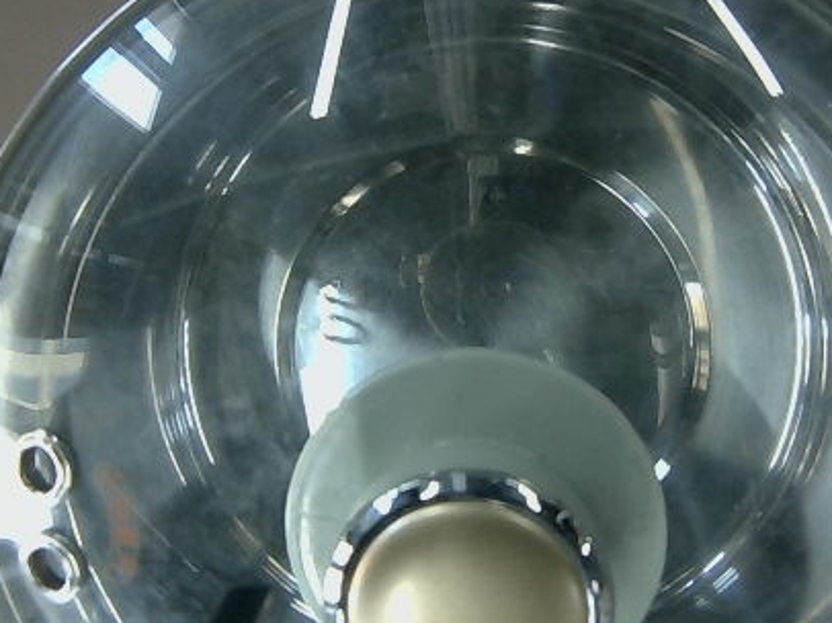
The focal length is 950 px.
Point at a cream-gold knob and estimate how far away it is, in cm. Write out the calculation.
Position in the image: (472, 619)
Endpoints: (347, 612), (595, 612)
Apparent size = 595 − 347 = 248 px
Actual size ≈ 3.6 cm
Distance = focal length × actual size / apparent size = 950 × 3.6 / 248 = 13.8 cm
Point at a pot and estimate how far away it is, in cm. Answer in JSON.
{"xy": [494, 271], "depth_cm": 28.1}
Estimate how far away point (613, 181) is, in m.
0.268
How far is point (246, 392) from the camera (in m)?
0.262
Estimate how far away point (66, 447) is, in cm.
21.9
